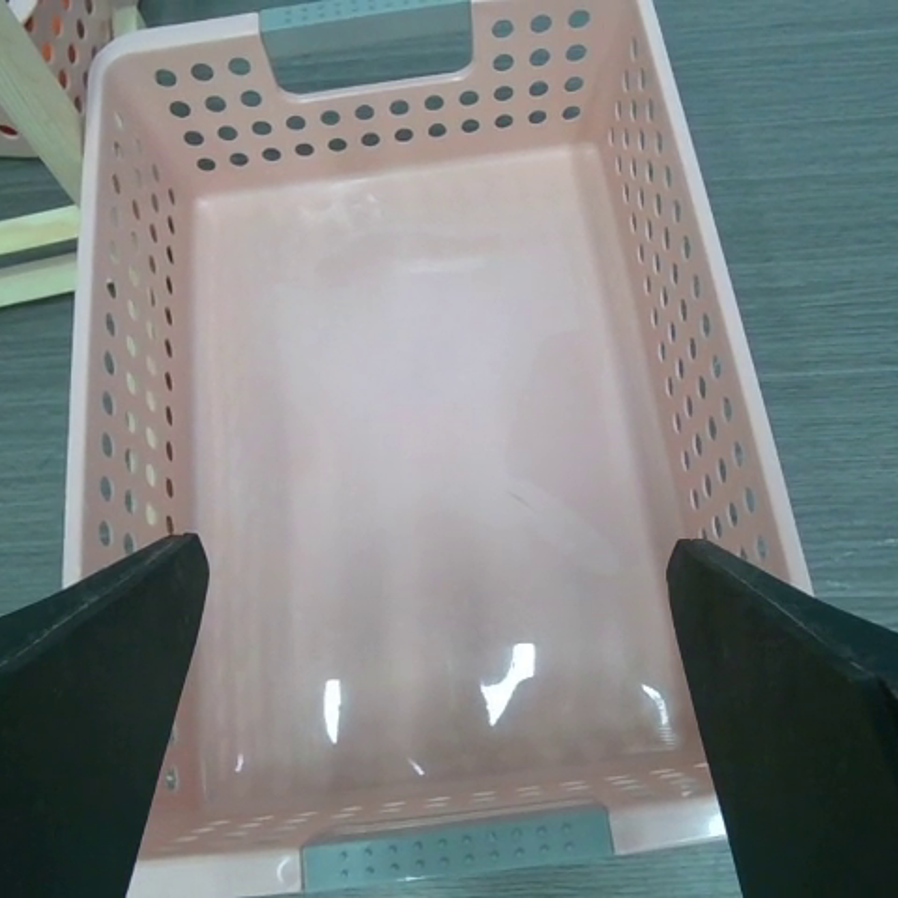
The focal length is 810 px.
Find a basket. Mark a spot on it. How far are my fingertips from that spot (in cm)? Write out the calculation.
Where the fingertips would meet: at (430, 557), depth ≈ 14.9 cm
Basket: at (414, 384), depth ≈ 33.8 cm
Ahead = object depth - fingertip depth = 33.8 - 14.9 = 18.9 cm
Right of the fingertips ≈ -1.0 cm
Down from the fingertips ≈ -4.9 cm
Total distance = sqrt(ahead^2 + right^2 + down^2) = sqrt(18.9^2 + (-1.0)^2 + (-4.9)^2) = 19.6 cm
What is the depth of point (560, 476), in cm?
32.1
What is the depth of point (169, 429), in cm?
31.6
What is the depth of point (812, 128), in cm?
37.0
